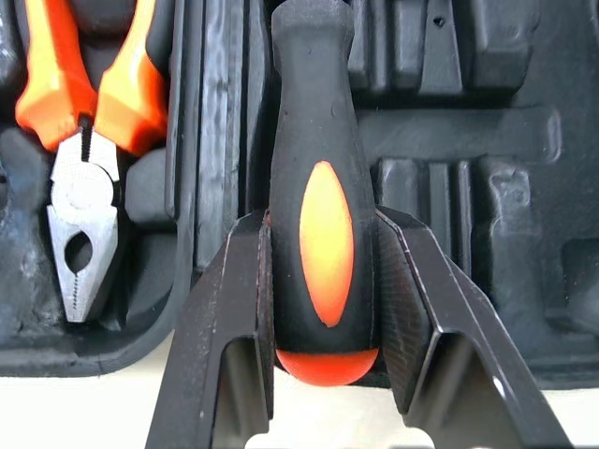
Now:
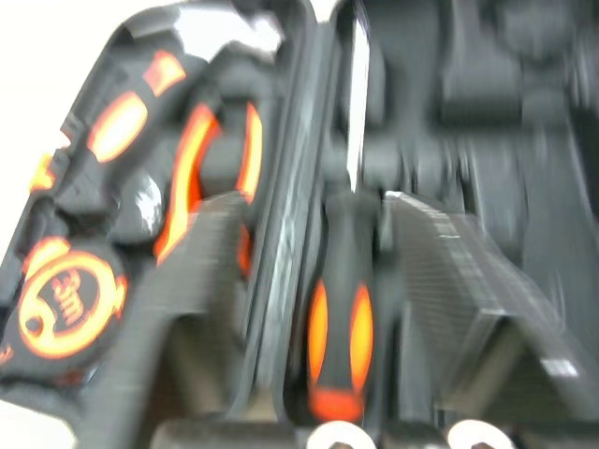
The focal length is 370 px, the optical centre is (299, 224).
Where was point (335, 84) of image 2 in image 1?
out of view
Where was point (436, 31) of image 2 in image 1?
out of view
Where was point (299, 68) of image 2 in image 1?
out of view
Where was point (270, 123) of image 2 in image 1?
out of view
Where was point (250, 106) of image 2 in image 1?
out of view
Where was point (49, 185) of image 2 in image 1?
out of view
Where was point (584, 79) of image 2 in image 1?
out of view
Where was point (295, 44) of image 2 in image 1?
out of view
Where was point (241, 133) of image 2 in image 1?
out of view
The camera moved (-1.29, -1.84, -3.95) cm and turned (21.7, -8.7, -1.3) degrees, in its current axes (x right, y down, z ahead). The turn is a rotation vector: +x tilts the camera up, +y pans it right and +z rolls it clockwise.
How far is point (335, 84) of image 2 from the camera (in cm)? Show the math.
In image 1: out of view, so can't triangulate
Depth by eye ≈ 18.1 cm
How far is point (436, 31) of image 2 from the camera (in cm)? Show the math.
In image 1: out of view, so can't triangulate
Depth by eye ≈ 19.6 cm
